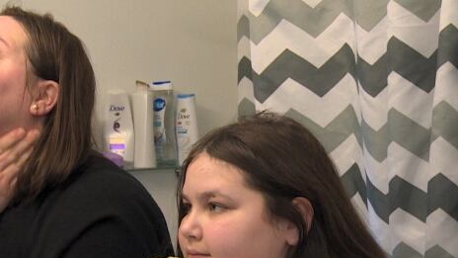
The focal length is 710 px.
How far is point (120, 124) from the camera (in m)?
1.700
